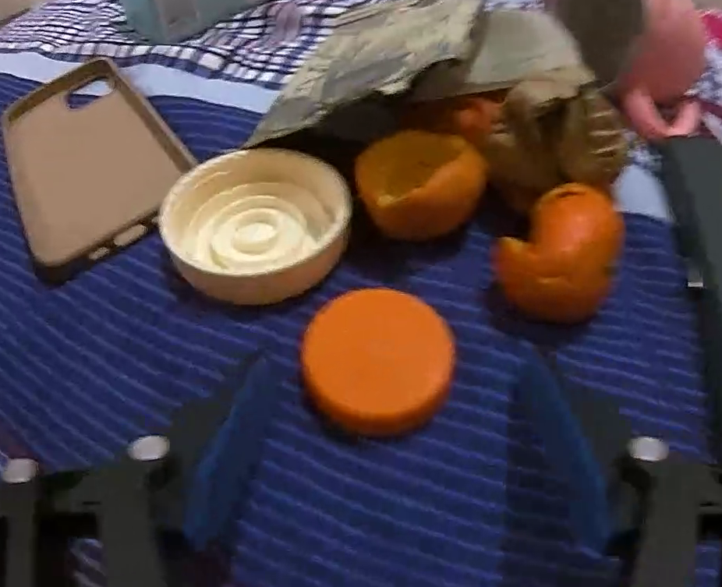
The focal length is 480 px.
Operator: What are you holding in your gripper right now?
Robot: Nothing; the jaws are open.
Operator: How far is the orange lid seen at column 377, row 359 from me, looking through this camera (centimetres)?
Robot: 12.1
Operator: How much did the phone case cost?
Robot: Can't tell from the photo.
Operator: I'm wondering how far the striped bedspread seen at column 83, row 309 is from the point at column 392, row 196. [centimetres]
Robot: 10.7
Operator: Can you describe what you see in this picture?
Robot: Open gripper jaws reach over a blue striped cloth holding an orange round lid, a cream round lid, a tan phone case and pieces of orange peel, with some clutter behind them.
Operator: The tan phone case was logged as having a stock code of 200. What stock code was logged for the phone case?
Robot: The phone case's stock code is 200.
